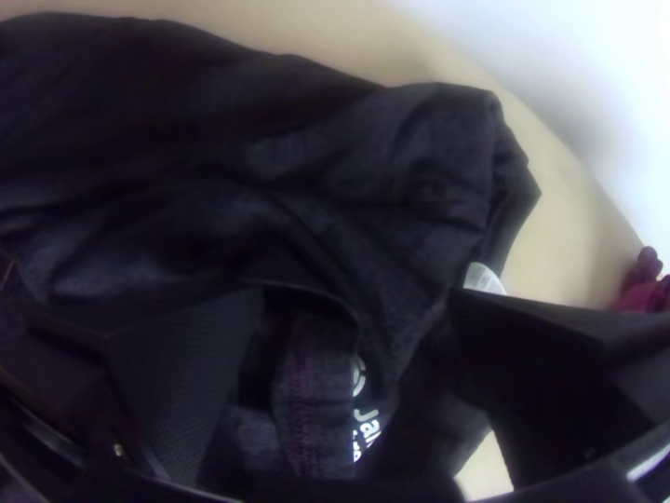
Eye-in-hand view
<question>Depth to the surface at (130, 42), please. Round it.</question>
<answer>Roughly 12 centimetres.</answer>
<question>Depth order question: does the surface at (509, 407) come after the t-shirt @ (219, 187) going away from the camera?</question>
<answer>Nope.</answer>
<question>the surface at (142, 100) vs the surface at (483, 153), which is further away</question>
<answer>The surface at (483, 153).</answer>
<question>Which of the surface at (523, 71) and the surface at (596, 285) is at the greater distance from the camera?</question>
<answer>The surface at (523, 71).</answer>
